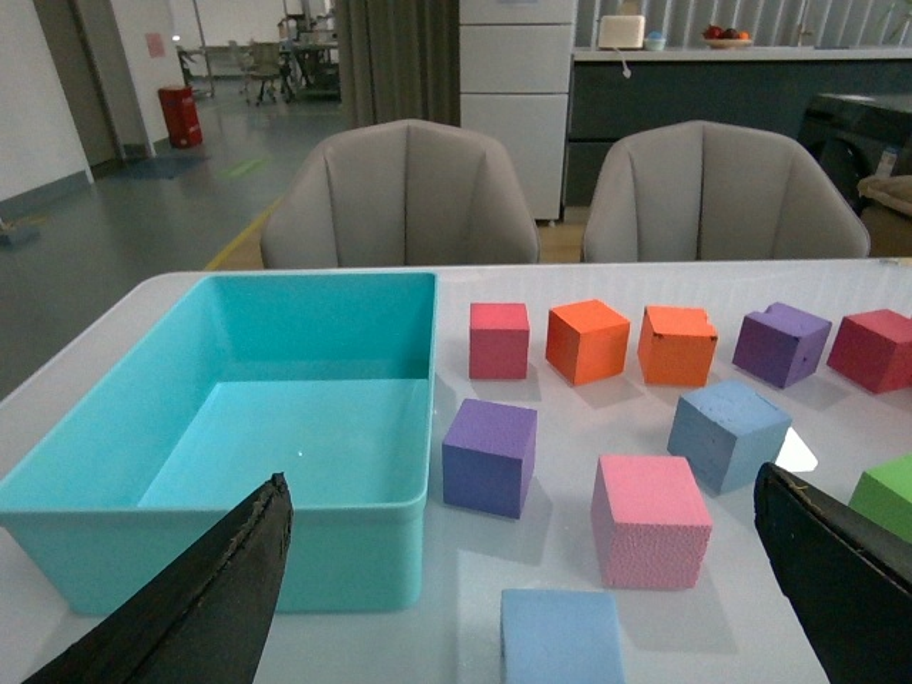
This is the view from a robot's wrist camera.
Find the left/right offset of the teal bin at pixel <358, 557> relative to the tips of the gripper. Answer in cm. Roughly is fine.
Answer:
6 centimetres left
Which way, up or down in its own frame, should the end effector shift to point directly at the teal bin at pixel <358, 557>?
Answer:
down
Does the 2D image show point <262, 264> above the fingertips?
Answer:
yes
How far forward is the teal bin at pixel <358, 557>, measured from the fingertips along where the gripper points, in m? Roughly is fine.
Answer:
0.14 metres
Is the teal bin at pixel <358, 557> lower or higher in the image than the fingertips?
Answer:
lower
